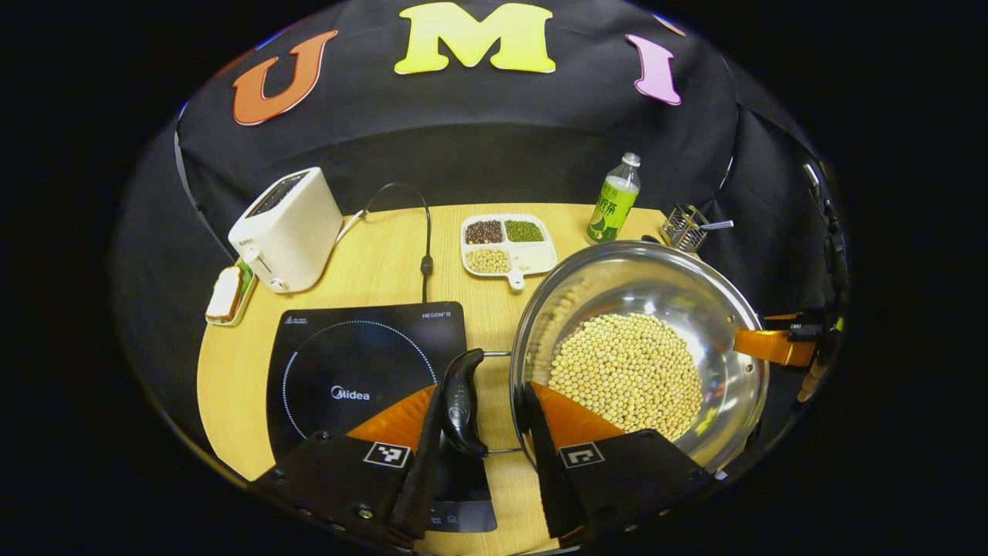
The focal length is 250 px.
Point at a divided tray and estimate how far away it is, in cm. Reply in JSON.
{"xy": [532, 259], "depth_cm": 37.1}
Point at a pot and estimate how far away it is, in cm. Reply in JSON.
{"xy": [694, 309], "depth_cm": 20.9}
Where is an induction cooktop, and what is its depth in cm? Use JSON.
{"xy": [356, 363], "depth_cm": 21.7}
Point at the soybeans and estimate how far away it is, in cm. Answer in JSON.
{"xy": [629, 371], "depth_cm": 19.4}
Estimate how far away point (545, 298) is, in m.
0.182
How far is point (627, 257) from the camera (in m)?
0.215
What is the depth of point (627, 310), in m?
0.237
